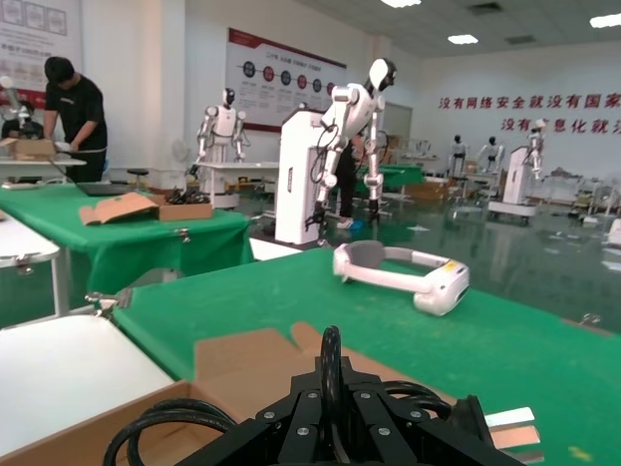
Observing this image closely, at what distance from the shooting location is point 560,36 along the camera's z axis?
620.1 cm

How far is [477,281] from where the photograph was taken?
116.40 inches

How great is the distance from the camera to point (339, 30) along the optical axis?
284.88 inches

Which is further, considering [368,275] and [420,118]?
[420,118]

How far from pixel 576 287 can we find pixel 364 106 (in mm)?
2153

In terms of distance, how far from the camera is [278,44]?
6513mm

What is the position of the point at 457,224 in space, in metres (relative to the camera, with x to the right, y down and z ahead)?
(1.818, -0.111, 4.820)

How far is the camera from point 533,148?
194.36 inches

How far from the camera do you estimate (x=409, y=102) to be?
785.0 cm

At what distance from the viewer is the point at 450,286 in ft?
2.08

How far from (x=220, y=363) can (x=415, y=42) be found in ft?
26.74

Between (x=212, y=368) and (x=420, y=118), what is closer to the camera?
(x=212, y=368)

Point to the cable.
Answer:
(330, 376)

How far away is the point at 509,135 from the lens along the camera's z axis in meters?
6.87

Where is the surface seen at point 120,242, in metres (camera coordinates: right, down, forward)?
(-0.498, 0.026, 1.022)

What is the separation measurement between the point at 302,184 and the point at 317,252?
1.66 meters

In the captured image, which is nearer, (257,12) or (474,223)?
(474,223)

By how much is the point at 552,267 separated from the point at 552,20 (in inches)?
177.10
